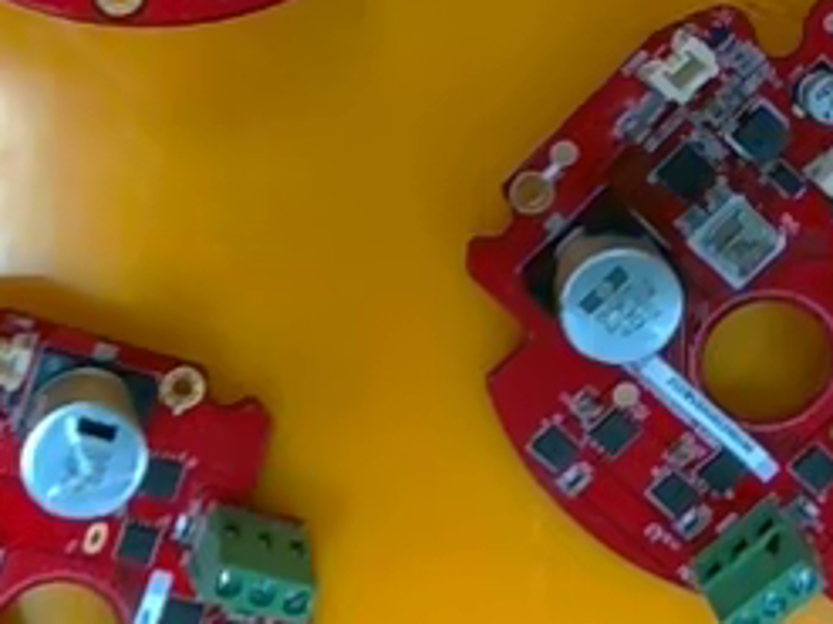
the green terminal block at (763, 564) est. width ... 0.017 metres
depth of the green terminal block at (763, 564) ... 0.187 metres
